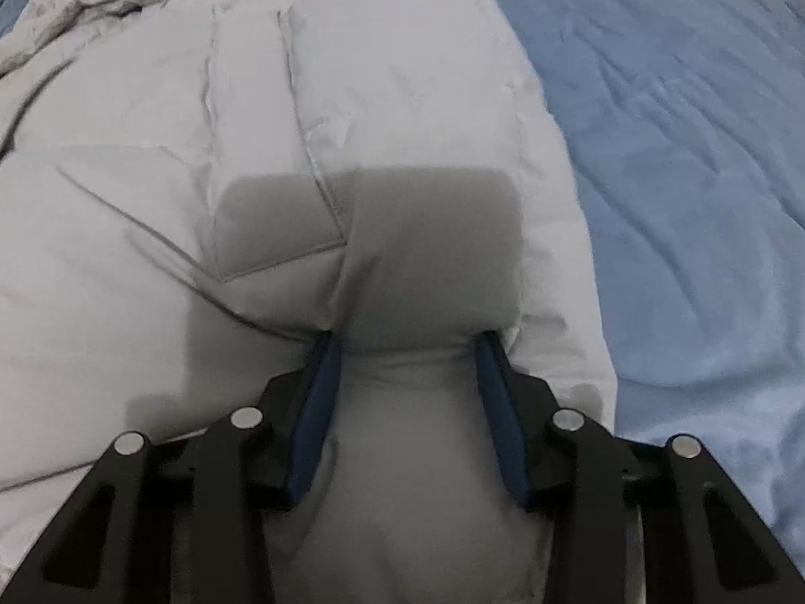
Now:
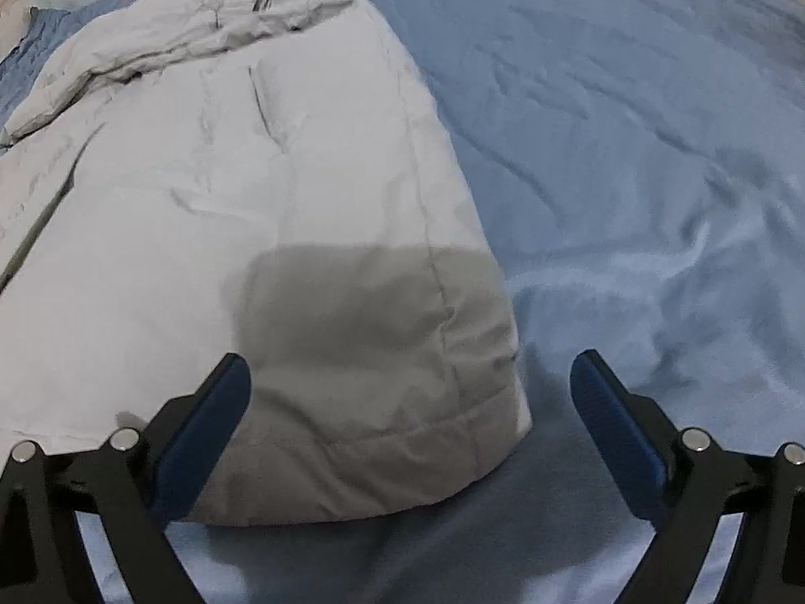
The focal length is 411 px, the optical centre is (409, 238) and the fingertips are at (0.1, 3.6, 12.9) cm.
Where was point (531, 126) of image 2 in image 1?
[654, 167]
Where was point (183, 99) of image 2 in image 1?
[183, 40]
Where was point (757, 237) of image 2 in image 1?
out of view
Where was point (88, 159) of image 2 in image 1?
[38, 112]
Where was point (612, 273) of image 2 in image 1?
[751, 413]
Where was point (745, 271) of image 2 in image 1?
out of view
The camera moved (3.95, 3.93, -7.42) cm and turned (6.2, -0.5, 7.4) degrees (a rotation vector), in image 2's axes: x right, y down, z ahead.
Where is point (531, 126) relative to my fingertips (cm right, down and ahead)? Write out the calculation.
Same point in image 1: (654, 167)
Lens distortion: too large to triangulate
Estimated depth ≈ 24.6 cm
Right of the camera ≈ 7.8 cm
Down from the camera ≈ -7.1 cm
Offset = (right, down, depth) − fingertips = (7.8, -7.1, 24.6) − (0.1, 3.6, 12.9) = (7.7, -10.7, 11.7) cm
If I closed now, would that point be between the fingertips? no
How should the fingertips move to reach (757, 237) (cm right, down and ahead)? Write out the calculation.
Same point in image 1: out of view, so can't triangulate
Estimated depth ≈ 15.1 cm
Right of the camera ≈ 17.5 cm
Down from the camera ≈ -0.1 cm
Offset = (right, down, depth) − fingertips = (17.5, -0.1, 15.1) − (0.1, 3.6, 12.9) = (17.4, -3.7, 2.2) cm
If I closed now, would that point be between the fingertips? no
